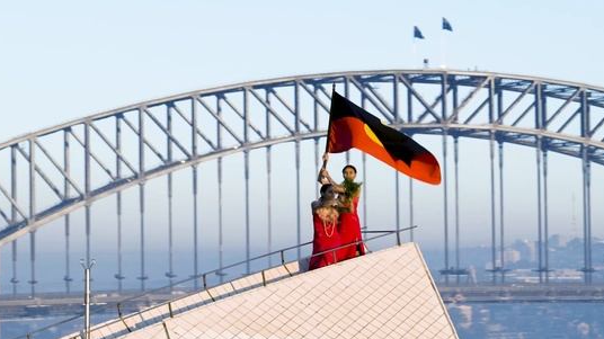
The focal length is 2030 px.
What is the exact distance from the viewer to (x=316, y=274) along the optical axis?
3669 centimetres

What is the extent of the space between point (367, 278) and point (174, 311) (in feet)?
11.8

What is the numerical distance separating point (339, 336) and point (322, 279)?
4.00ft

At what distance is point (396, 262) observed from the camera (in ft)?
124

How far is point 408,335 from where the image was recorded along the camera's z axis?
120 feet

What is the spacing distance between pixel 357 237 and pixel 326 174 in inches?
57.0

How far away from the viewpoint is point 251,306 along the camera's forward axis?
117ft

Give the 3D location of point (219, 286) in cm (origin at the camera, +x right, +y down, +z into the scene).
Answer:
(-157, 223, 3855)

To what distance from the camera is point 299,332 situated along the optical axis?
118 ft

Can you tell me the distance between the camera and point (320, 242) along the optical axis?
122ft

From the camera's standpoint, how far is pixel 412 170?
38.7m

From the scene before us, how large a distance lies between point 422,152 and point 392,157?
666 mm

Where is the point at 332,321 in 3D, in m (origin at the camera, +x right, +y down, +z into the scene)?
(0.55, 2.72, 36.25)

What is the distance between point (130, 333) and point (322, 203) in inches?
181

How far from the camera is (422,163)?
38674 millimetres

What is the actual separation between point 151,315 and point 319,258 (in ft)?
10.7

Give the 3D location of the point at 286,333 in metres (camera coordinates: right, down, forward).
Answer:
(-0.27, 2.90, 35.73)

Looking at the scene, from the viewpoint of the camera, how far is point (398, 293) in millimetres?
37276
